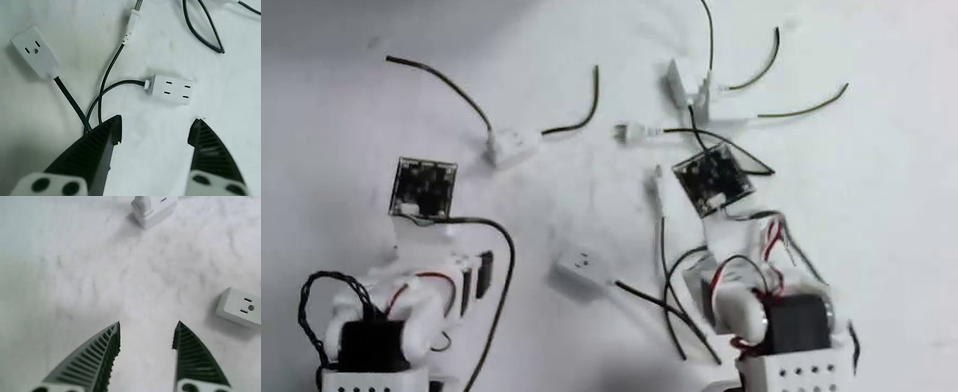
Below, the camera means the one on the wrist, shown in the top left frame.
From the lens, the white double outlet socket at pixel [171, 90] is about 8.1 in away.
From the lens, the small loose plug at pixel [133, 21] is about 8.0 in away.
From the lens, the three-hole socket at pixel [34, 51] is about 7.6 in away.
